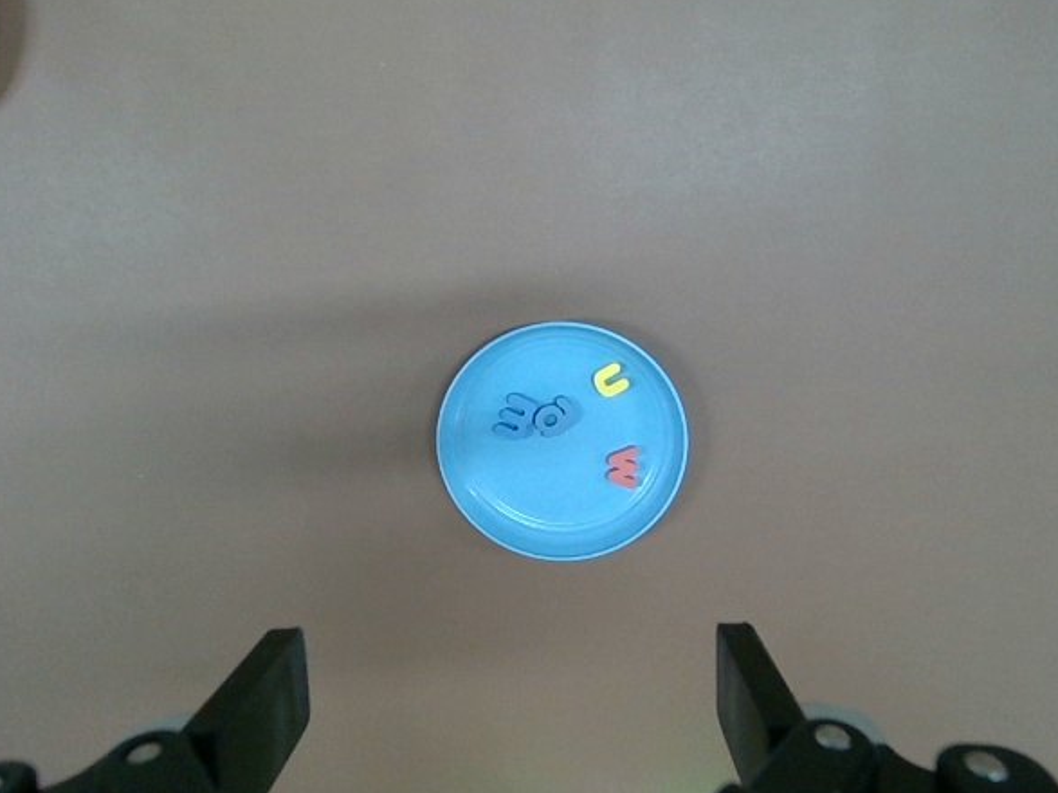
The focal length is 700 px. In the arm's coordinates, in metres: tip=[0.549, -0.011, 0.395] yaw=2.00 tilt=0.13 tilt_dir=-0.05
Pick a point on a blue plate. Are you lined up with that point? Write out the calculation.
Blue plate: pixel (556, 496)
Going straight down, the gripper lands at: (570, 340)
Error right in the image ≈ -0.013 m
Error up in the image ≈ -0.132 m
Image right, in the arm's axes = (cos(yaw), sin(yaw)) = (cos(2.00), sin(2.00)) = (-0.416, 0.909)
Image up, in the arm's axes = (-sin(yaw), cos(yaw)) = (-0.909, -0.416)
Move = error right * image right + error up * image up = -0.013 * (-0.416, 0.909) + (-0.132) * (-0.909, -0.416) = (0.125, 0.043) m
New position = tip + move = (0.549, -0.011) + (0.125, 0.043) = (0.674, 0.032) m
Length of the move = sqrt(0.125^2 + 0.043^2) = 0.132 m
Lined up (within 0.02 m)? 0.132 >= 0.02, so no
